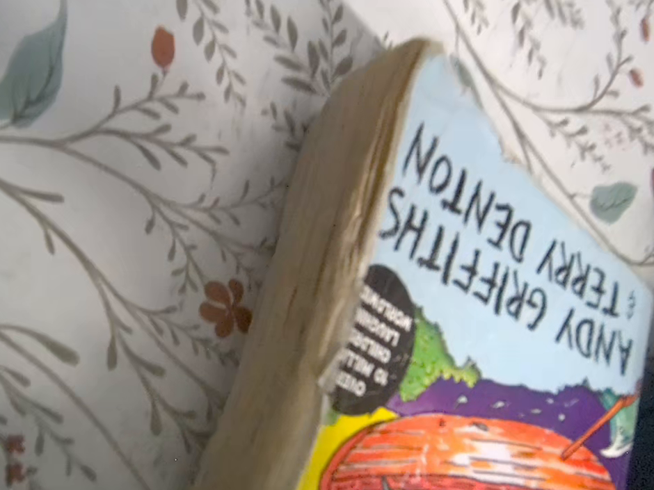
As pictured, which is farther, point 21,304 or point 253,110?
point 253,110

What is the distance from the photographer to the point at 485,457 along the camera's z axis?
0.430 ft

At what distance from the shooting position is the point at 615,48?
231 millimetres

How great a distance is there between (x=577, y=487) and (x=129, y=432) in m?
0.127

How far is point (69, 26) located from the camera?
0.339 ft

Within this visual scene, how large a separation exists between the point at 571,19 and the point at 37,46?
19.8 cm

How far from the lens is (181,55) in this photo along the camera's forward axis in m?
0.119

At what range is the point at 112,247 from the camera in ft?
0.332

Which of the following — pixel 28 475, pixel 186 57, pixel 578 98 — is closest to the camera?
pixel 28 475

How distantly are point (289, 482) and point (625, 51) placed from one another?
0.736 feet

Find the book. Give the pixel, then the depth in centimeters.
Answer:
(517,307), 14.6 centimeters

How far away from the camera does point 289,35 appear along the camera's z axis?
0.457 feet

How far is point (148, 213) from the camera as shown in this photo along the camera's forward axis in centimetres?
10.8

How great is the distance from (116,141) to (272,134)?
4.3cm

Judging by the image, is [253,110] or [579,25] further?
[579,25]

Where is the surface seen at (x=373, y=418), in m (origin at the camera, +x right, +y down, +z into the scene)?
(0.010, 0.038, 0.111)

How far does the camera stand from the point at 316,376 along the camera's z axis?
0.309 ft

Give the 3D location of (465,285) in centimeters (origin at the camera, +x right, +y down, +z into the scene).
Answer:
(3.3, 1.0, 13.3)
